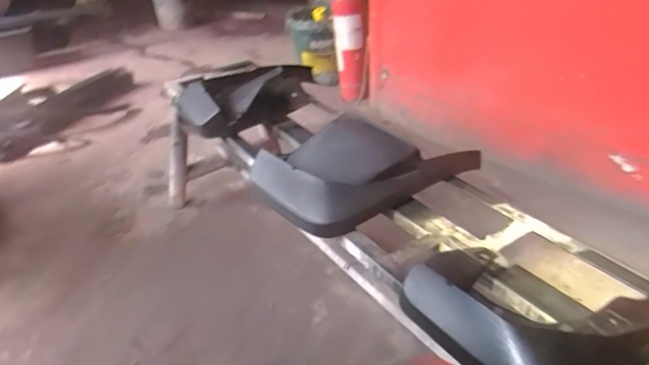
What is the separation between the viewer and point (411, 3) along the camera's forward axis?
5.213 ft

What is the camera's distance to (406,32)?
161.6 centimetres

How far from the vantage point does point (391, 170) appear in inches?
30.46

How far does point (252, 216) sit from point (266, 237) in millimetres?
100

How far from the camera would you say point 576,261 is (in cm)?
106.2

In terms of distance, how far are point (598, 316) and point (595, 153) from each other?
32.73 inches

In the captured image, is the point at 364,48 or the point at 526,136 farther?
the point at 364,48

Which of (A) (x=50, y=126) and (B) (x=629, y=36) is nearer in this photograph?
(B) (x=629, y=36)

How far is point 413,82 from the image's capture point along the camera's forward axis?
1619 millimetres

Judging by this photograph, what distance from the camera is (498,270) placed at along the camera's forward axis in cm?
63.3

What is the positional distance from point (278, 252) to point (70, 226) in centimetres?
64.0

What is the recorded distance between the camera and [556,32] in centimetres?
135.9

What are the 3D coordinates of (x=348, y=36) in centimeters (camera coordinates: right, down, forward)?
(9.4, -57.4, 180.3)

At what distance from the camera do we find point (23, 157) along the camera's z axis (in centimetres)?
160.9

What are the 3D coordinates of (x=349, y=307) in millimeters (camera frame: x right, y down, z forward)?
(55, 281, 1034)

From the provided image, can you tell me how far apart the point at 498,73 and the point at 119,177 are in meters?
1.31

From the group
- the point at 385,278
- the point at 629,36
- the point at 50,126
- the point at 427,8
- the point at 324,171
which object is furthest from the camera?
the point at 50,126

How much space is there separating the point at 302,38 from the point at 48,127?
1.07 meters

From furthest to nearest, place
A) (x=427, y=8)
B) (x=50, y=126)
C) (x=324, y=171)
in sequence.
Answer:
1. (x=50, y=126)
2. (x=427, y=8)
3. (x=324, y=171)

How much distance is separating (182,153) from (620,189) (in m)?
1.18

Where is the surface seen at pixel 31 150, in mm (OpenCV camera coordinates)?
(-1053, -117, 1655)

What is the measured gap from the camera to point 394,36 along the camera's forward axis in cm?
162.3

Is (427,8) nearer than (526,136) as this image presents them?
No
